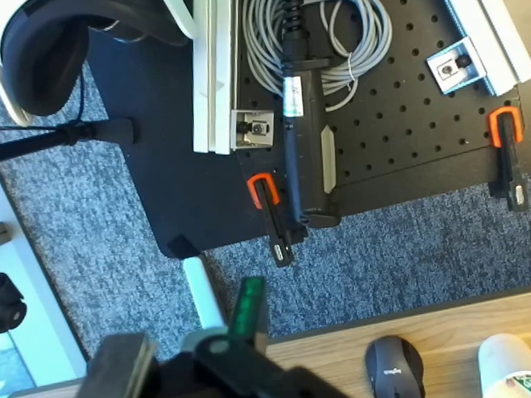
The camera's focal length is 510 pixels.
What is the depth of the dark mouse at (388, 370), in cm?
62.8
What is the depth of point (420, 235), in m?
1.38
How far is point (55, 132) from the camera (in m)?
0.53
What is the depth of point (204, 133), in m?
0.54
